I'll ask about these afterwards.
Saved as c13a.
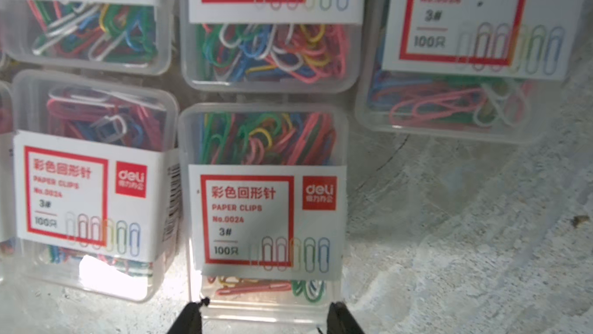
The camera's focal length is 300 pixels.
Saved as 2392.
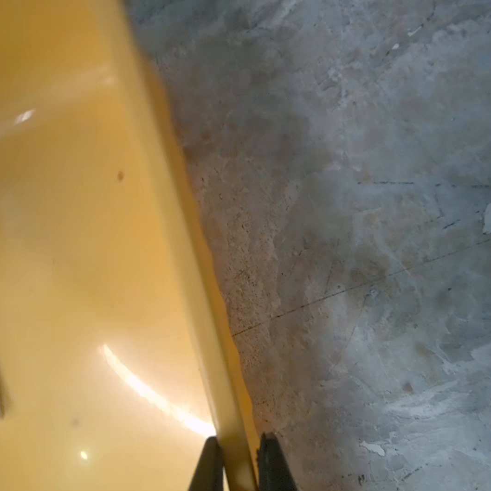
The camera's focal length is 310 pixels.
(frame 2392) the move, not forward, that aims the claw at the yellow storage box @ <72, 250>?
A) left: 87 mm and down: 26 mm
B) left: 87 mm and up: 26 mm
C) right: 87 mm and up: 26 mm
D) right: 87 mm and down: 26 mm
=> B) left: 87 mm and up: 26 mm
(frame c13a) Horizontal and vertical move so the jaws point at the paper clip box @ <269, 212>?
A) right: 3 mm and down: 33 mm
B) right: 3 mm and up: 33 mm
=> B) right: 3 mm and up: 33 mm
